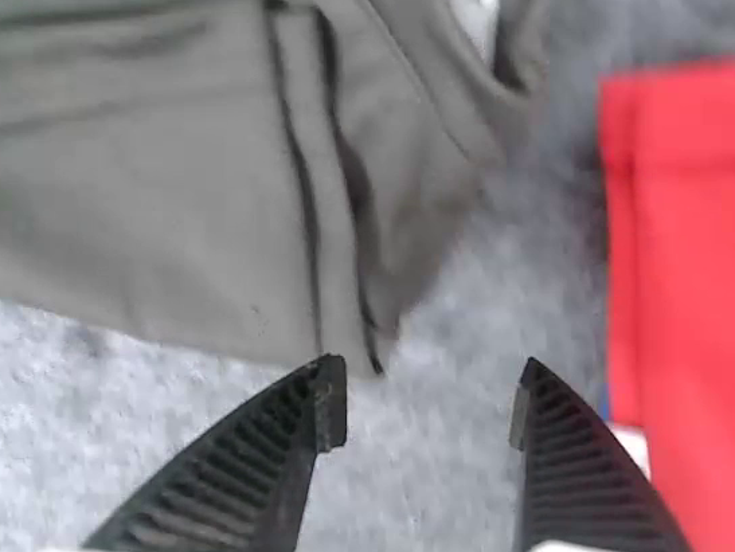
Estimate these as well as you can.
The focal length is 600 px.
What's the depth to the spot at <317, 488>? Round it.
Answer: Estimated at 18 centimetres.
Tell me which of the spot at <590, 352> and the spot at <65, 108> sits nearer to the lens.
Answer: The spot at <65, 108> is nearer.
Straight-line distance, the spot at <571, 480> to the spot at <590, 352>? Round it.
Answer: ~8 centimetres
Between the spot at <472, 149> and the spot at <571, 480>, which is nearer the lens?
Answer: It's the spot at <571, 480>.
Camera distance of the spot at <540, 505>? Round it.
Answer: Roughly 9 centimetres from the viewpoint.
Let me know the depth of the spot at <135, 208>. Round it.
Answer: Maybe 15 centimetres.
